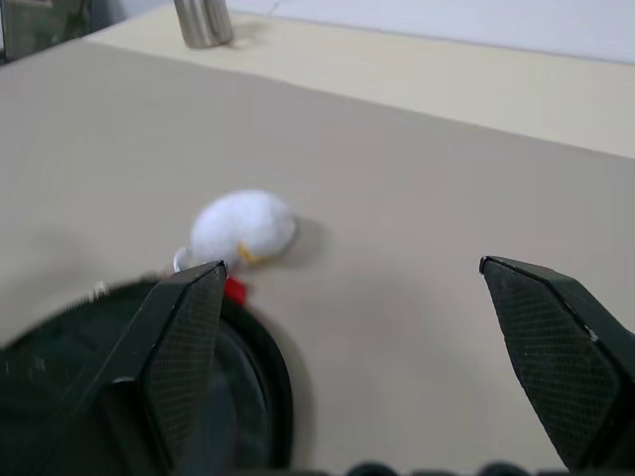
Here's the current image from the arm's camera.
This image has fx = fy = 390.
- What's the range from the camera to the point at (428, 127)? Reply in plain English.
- Maybe 15.4 inches.
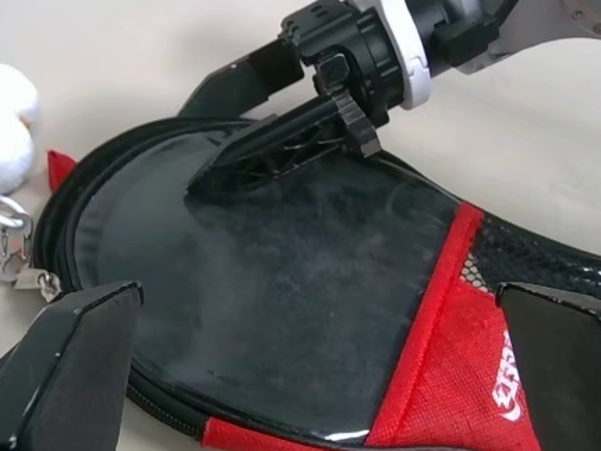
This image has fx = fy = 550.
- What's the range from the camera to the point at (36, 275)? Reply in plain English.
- Maybe 8.2 inches.
